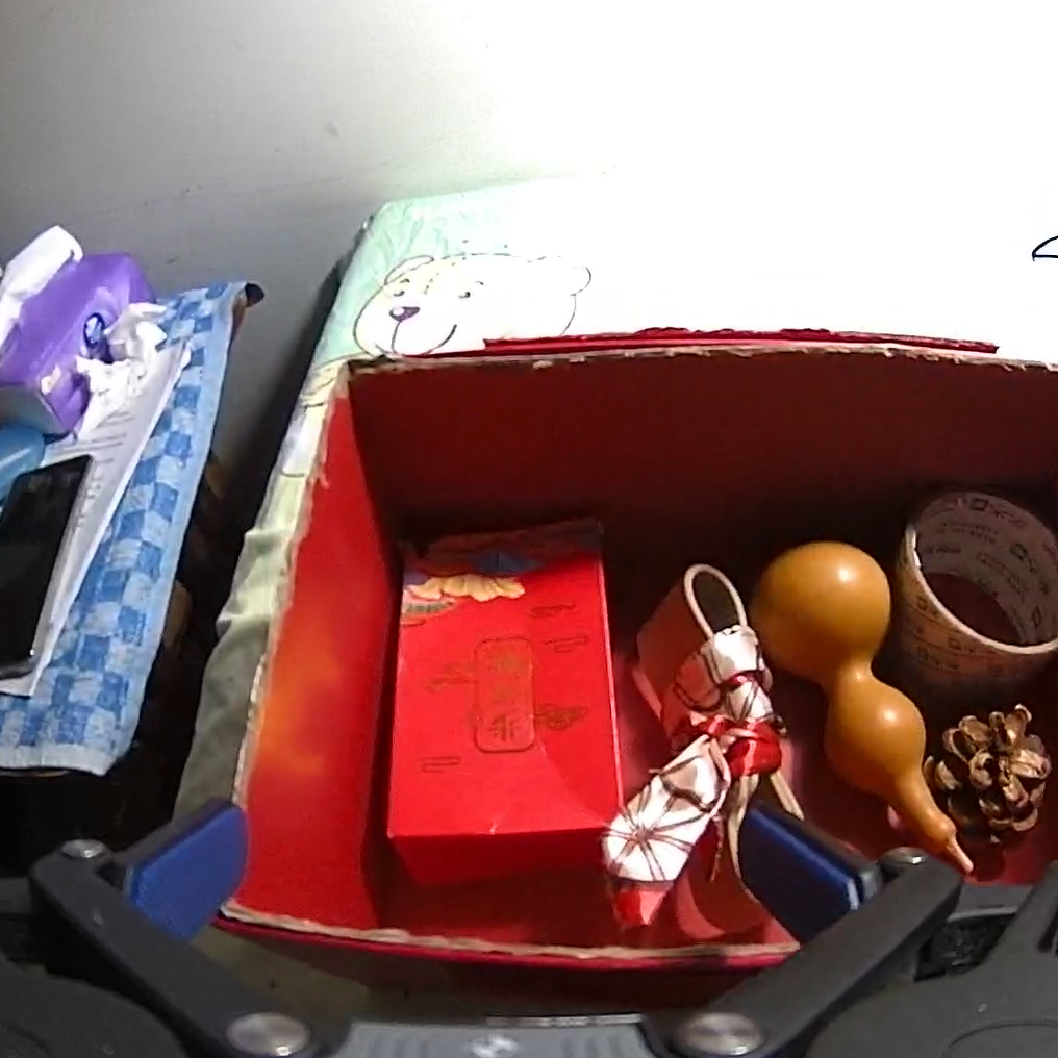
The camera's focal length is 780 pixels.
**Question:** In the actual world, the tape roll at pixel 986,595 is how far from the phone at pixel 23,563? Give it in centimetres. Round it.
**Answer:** 54 centimetres.

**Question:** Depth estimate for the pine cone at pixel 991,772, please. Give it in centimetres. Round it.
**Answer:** 24 centimetres.

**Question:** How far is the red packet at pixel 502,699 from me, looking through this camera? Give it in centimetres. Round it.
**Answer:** 27 centimetres.

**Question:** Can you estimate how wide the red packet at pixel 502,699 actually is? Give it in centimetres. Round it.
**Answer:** 8 centimetres.

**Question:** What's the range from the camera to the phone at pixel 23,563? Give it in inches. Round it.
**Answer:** 17 inches.

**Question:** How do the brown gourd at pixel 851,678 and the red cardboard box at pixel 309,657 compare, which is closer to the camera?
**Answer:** The red cardboard box.

